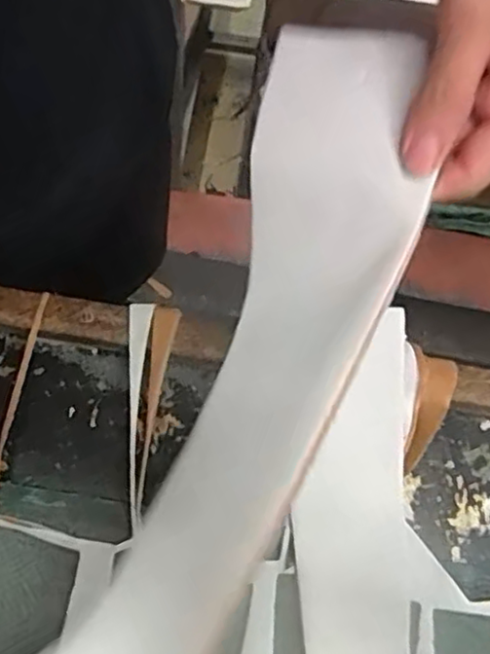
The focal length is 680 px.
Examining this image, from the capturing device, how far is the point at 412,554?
17.41 inches

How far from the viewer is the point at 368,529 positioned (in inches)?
17.42

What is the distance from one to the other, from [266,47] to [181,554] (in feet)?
3.767

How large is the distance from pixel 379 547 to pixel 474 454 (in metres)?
0.109

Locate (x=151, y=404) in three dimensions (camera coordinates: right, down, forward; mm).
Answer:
(-67, 56, 467)

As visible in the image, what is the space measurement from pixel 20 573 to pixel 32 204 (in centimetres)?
23.8

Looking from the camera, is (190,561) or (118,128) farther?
(118,128)

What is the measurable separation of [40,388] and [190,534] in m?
0.219

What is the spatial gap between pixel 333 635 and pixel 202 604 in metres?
0.168

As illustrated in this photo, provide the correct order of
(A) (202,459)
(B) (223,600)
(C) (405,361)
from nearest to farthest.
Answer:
(B) (223,600) → (A) (202,459) → (C) (405,361)

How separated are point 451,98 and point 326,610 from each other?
305mm

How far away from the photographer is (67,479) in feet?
1.511

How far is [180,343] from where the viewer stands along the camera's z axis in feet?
1.589

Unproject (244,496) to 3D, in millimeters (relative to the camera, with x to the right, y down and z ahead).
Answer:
(-1, 79, 304)

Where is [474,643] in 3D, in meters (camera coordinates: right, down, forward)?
(0.145, 0.204, 0.430)

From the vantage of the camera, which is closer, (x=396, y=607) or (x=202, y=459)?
(x=202, y=459)

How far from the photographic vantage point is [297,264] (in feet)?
1.084

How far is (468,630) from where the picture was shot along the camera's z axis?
430 millimetres

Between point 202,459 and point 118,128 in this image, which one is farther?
point 118,128

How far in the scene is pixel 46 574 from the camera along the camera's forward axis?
416mm

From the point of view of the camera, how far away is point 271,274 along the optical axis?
1.109 feet

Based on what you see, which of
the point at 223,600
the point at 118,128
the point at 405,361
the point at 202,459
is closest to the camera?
the point at 223,600

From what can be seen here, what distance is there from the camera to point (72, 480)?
0.459m
